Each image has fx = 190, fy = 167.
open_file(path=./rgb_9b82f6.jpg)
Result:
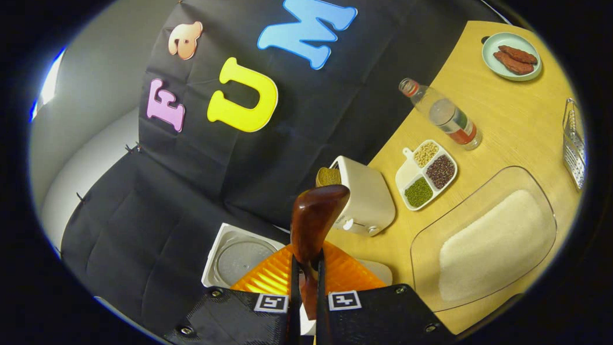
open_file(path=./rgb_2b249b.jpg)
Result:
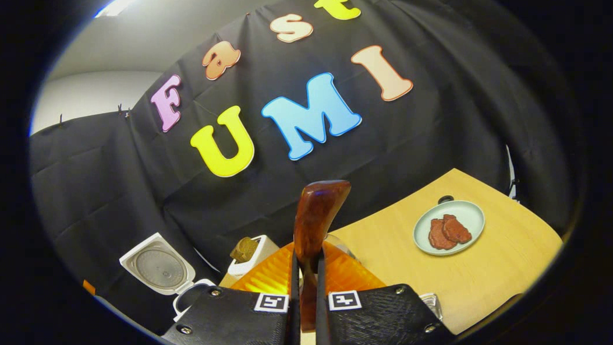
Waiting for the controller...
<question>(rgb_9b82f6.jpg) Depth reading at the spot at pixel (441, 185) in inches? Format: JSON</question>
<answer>{"answer_in": 13.7}</answer>
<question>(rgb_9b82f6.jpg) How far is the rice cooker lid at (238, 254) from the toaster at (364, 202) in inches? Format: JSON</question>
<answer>{"answer_in": 17.6}</answer>
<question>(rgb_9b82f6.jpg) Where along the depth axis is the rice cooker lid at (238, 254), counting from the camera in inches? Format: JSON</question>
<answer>{"answer_in": 21.4}</answer>
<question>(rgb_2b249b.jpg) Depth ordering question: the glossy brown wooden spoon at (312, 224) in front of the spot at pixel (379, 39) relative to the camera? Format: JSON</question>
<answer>{"answer": true}</answer>
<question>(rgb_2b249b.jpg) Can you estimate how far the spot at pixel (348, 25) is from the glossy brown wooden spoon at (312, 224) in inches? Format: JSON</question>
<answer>{"answer_in": 40.2}</answer>
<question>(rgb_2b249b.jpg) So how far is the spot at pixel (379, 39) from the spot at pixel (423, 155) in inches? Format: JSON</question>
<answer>{"answer_in": 25.7}</answer>
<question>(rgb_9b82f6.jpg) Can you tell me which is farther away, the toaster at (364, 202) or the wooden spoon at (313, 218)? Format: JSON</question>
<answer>{"answer": "toaster"}</answer>
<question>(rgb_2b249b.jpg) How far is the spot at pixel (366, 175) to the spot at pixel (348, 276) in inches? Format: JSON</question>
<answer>{"answer_in": 29.6}</answer>
